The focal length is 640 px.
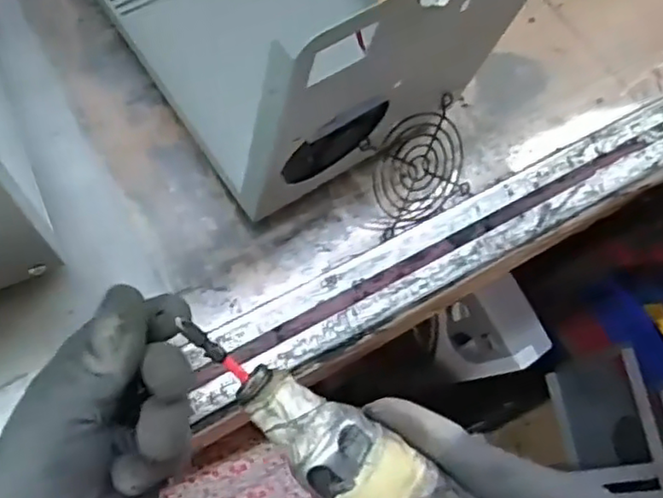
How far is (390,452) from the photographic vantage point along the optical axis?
0.258 metres

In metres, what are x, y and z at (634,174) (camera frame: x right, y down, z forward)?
(0.188, -0.047, 0.438)

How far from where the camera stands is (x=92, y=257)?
346 mm

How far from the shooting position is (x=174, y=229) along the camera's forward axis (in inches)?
14.52

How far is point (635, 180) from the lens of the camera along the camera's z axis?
1.439 ft

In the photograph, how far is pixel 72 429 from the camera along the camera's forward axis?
246mm

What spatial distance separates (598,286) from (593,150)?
16.62 inches

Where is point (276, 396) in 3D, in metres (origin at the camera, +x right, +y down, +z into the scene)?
(-0.023, 0.058, 0.252)

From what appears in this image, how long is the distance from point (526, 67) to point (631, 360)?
1.295ft

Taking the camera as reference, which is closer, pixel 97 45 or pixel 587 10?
pixel 97 45

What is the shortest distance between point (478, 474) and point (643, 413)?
20.66 inches

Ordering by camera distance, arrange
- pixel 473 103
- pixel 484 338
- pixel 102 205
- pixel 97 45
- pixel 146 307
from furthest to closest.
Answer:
pixel 484 338
pixel 473 103
pixel 97 45
pixel 102 205
pixel 146 307

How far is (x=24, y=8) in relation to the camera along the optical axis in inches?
15.65

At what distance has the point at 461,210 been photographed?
16.07 inches

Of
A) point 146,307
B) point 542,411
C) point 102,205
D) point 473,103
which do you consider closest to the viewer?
point 146,307

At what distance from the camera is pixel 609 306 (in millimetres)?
809

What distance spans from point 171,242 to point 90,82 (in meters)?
0.120

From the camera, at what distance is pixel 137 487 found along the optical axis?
0.838ft

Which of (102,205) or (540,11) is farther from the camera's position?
(540,11)

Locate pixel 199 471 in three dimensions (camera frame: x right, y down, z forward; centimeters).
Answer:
(-8.7, 14.6, 41.4)

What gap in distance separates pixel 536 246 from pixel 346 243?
4.74 inches

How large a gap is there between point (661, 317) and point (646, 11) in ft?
1.305

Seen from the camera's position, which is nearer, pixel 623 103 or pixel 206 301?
pixel 206 301
